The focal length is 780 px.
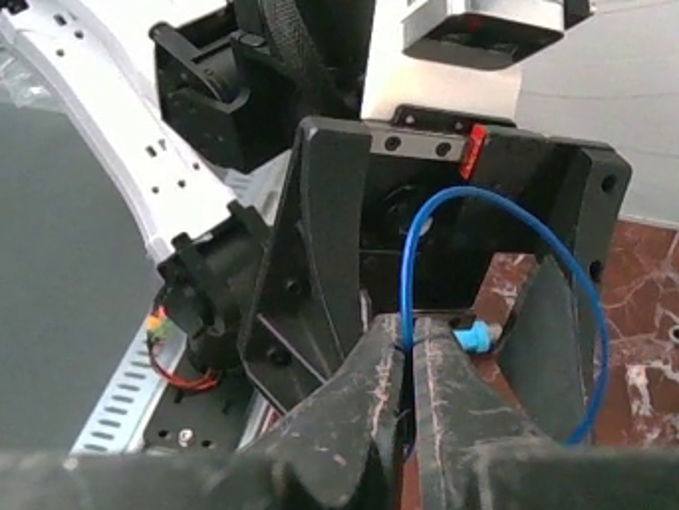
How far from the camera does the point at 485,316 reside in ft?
2.253

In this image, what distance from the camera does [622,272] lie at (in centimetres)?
72.1

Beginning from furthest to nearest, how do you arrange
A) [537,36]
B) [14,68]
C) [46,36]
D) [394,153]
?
[14,68]
[46,36]
[394,153]
[537,36]

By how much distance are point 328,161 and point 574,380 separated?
0.401ft

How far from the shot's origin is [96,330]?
0.686 metres

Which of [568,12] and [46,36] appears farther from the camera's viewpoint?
[46,36]

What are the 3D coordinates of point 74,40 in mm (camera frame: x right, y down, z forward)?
(-176, -143, 535)

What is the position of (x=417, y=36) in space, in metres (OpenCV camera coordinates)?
(0.025, -0.069, 0.244)

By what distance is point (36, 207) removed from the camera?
2.603ft

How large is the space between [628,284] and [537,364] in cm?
45.1

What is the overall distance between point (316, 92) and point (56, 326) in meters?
0.463

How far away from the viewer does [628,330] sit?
0.675 metres

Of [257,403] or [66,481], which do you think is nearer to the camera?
[66,481]

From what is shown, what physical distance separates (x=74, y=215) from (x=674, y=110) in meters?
0.591

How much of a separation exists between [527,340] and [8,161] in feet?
2.262

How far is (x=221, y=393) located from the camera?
634 mm

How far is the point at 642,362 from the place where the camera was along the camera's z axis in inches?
25.63

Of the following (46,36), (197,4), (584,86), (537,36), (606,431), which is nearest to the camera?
(537,36)

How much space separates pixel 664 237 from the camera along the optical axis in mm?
751

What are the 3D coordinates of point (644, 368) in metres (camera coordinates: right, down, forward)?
(0.261, 0.097, 0.646)

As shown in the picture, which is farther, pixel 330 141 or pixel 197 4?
pixel 197 4

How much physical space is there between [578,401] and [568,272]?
0.048 metres

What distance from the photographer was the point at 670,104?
0.714 meters
